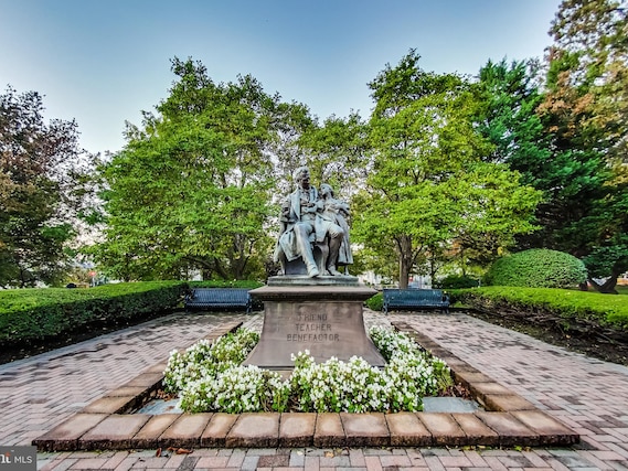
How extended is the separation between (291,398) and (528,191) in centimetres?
1188

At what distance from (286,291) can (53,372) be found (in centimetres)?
368

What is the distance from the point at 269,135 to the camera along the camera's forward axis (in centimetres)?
1440

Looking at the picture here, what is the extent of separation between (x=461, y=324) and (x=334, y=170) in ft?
29.5

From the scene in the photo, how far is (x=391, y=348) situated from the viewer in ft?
15.0

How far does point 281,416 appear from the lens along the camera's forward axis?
2.60m

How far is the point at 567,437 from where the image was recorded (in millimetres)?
2309

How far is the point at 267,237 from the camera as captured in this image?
1389 centimetres

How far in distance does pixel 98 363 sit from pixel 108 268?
7868 mm

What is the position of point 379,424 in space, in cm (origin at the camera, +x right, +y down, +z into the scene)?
(51, 147, 247)

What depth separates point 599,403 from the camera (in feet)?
11.0

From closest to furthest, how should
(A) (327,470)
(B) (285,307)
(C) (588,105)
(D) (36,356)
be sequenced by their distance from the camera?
(A) (327,470) < (B) (285,307) < (D) (36,356) < (C) (588,105)

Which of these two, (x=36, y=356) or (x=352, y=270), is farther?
(x=352, y=270)

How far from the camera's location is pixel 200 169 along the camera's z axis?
12716mm

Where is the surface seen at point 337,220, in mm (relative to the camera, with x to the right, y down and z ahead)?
(330, -224, 4489)

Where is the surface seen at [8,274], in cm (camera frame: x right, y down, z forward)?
(-1019, 128, 1047)

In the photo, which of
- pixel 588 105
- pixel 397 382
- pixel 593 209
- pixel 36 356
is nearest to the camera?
pixel 397 382

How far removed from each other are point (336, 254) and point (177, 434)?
272 cm

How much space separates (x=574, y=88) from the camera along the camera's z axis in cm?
1017

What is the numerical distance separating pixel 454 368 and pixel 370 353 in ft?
3.38

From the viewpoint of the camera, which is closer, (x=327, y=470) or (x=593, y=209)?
(x=327, y=470)

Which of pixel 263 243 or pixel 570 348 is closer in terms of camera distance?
pixel 570 348

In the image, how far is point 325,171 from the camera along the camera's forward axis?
596 inches
